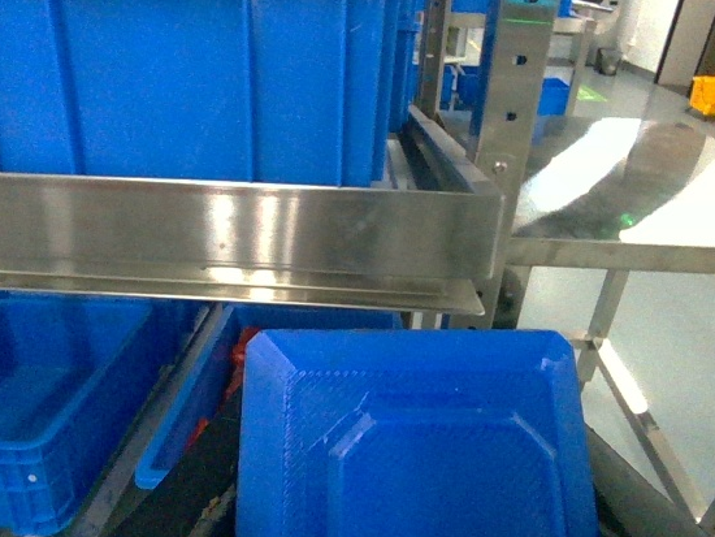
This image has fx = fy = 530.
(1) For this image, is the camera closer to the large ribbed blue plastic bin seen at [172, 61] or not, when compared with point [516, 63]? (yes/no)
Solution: Yes
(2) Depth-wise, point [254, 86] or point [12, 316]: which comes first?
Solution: point [254, 86]
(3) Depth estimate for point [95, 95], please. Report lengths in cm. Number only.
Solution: 37.2
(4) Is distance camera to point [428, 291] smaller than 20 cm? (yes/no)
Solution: No
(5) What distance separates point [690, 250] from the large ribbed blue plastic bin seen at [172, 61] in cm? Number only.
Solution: 62.9
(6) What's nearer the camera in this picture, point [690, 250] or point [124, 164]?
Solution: point [124, 164]
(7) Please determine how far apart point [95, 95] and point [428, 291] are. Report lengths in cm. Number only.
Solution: 28.9
